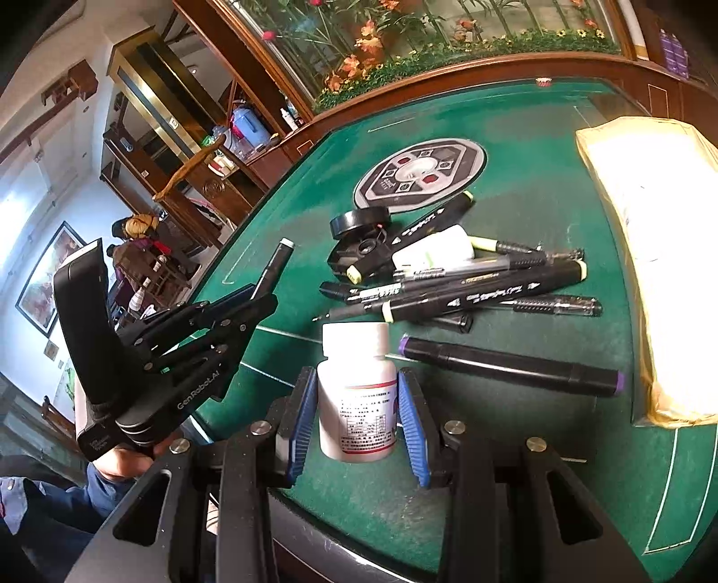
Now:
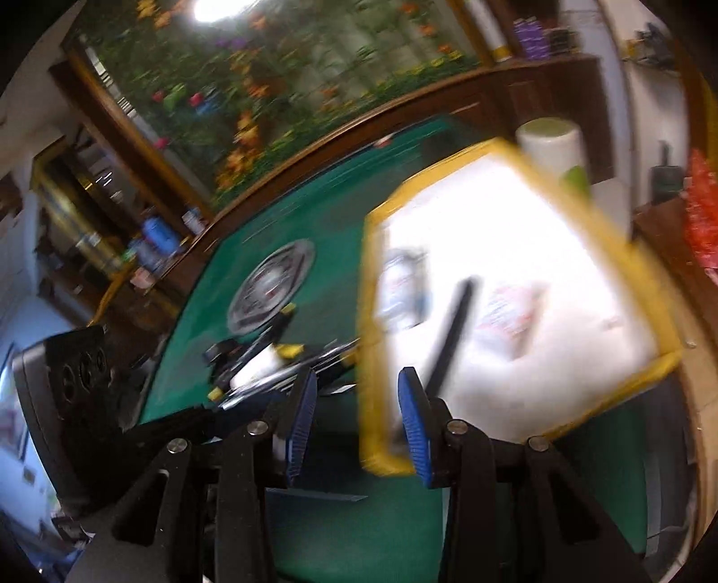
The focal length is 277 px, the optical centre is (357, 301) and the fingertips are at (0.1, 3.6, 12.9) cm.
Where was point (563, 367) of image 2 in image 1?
out of view
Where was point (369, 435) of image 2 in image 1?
[651, 379]
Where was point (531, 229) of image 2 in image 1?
out of view
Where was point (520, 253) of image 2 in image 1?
out of view
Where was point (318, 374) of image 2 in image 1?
[539, 279]
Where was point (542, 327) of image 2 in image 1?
out of view
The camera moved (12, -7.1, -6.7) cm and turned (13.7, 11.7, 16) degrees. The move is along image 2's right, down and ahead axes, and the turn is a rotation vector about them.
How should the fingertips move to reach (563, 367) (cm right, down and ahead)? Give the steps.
In image 1: out of view, so can't triangulate
Depth by eye ≈ 13.5 cm
Right of the camera ≈ 13.0 cm
Down from the camera ≈ 4.1 cm
From the fingertips = (right, down, depth) − fingertips = (13.0, 4.1, 13.5) − (0.1, 3.6, 12.9) = (12.9, 0.5, 0.6) cm
Is that point where the fingertips would close? no
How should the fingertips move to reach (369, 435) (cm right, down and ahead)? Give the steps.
In image 1: (651, 379)
Lens distortion: too large to triangulate
Depth by eye ≈ 16.1 cm
Right of the camera ≈ 0.8 cm
Down from the camera ≈ 8.5 cm
From the fingertips = (right, down, depth) − fingertips = (0.8, 8.5, 16.1) − (0.1, 3.6, 12.9) = (0.7, 4.9, 3.2) cm
Is that point where the fingertips would close? no
